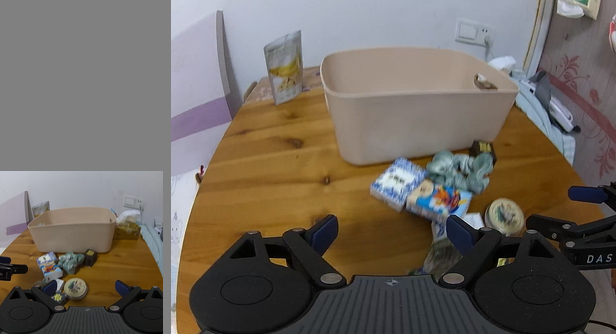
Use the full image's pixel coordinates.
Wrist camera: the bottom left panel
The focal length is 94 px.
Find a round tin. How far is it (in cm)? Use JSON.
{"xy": [75, 288], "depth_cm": 20.6}
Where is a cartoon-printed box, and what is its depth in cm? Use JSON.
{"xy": [51, 269], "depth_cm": 22.8}
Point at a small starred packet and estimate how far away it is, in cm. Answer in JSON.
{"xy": [59, 297], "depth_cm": 18.5}
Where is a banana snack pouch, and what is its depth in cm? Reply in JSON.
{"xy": [41, 208], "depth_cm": 45.3}
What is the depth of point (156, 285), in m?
0.215
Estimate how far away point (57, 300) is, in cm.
17.9
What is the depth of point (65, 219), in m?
0.415
